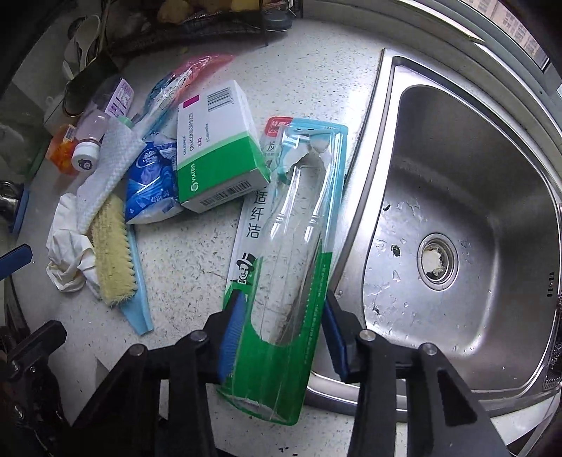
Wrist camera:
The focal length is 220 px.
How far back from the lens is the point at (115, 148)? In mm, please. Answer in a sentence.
It's roughly 131 mm from the lens.
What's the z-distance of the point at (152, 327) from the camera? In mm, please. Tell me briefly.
Roughly 131 mm from the viewpoint.
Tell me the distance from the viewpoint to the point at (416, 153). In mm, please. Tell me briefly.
About 308 mm.
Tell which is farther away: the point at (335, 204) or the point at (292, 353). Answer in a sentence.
The point at (335, 204) is further away.
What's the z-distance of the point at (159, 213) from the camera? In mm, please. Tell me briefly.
133 mm or so.
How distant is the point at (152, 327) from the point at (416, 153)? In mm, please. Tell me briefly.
Roughly 444 mm in a straight line.
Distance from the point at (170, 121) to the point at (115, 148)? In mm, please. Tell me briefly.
About 66 mm apart.
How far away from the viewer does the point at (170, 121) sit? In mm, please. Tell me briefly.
171 mm.
